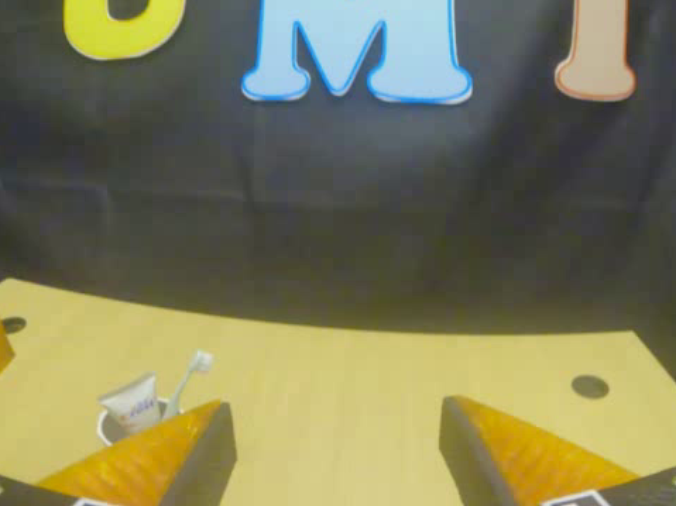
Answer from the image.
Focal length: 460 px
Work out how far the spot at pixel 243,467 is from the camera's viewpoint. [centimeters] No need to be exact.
45
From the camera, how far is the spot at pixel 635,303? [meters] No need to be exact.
0.70
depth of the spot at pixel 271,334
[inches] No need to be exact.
29
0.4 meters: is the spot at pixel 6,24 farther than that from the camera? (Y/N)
Y
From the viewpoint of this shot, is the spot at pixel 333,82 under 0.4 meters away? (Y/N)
N
